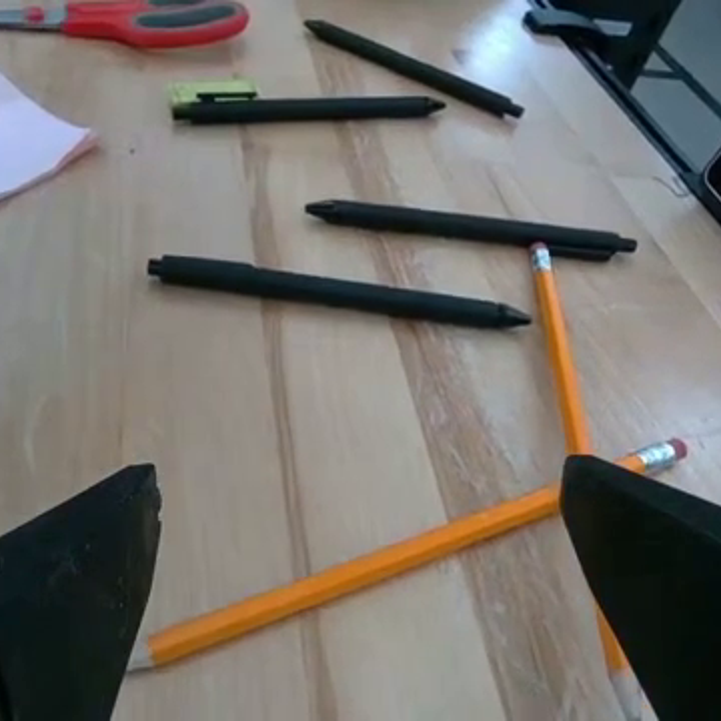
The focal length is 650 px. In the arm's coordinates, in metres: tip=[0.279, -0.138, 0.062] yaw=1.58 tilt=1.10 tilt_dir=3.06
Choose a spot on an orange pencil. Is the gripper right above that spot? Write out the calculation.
Orange pencil: pixel (263, 609)
Spot straight below the gripper: (288, 633)
Gap right in the image ≈ -0.007 m
Gap up in the image ≈ 0.005 m
Image right, in the arm's axes = (cos(yaw), sin(yaw)) = (cos(1.58), sin(1.58)) = (-0.009, 1.000)
Image up, in the arm's axes = (-sin(yaw), cos(yaw)) = (-1.000, -0.009)
Move = gap right × image right + gap up × image up = -0.007 × (-0.009, 1.000) + 0.005 × (-1.000, -0.009) = (-0.005, -0.007) m
Target = tip + move = (0.279, -0.138) + (-0.005, -0.007) = (0.274, -0.145) m
Distance to move = √((-0.005)² + (-0.007)²) = 0.009 m
Lined up (within 0.02 m)? 0.009 < 0.02, so yes
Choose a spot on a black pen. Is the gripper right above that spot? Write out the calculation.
Black pen: pixel (209, 273)
Spot straight below the gripper: (288, 633)
Gap right in the image ≈ -0.032 m
Gap up in the image ≈ 0.124 m
Image right, in the arm's axes = (cos(yaw), sin(yaw)) = (cos(1.58), sin(1.58)) = (-0.009, 1.000)
Image up, in the arm's axes = (-sin(yaw), cos(yaw)) = (-1.000, -0.009)
Move = gap right × image right + gap up × image up = -0.032 × (-0.009, 1.000) + 0.124 × (-1.000, -0.009) = (-0.124, -0.033) m
Target = tip + move = (0.279, -0.138) + (-0.124, -0.033) = (0.155, -0.171) m
Distance to move = √((-0.124)² + (-0.033)²) = 0.128 m
Lined up (within 0.02 m)? 0.128 ≥ 0.02, so no
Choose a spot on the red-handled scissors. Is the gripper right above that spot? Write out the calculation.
Red-handled scissors: pixel (157, 29)
Spot straight below the gripper: (288, 633)
Gap right in the image ≈ -0.078 m
Gap up in the image ≈ 0.311 m
Image right, in the arm's axes = (cos(yaw), sin(yaw)) = (cos(1.58), sin(1.58)) = (-0.009, 1.000)
Image up, in the arm's axes = (-sin(yaw), cos(yaw)) = (-1.000, -0.009)
Move = gap right × image right + gap up × image up = -0.078 × (-0.009, 1.000) + 0.311 × (-1.000, -0.009) = (-0.310, -0.081) m
Target = tip + move = (0.279, -0.138) + (-0.310, -0.081) = (-0.031, -0.219) m
Distance to move = √((-0.310)² + (-0.081)²) = 0.320 m
Lined up (within 0.02 m)? 0.320 ≥ 0.02, so no
